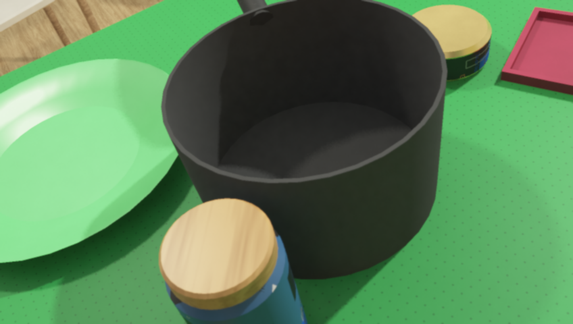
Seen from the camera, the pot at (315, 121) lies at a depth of 51.1 cm.
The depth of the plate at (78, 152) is 53.8 cm.
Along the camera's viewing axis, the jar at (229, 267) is 27.7 cm out.
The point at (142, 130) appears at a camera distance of 54.3 cm.
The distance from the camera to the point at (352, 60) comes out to 48.2 cm.
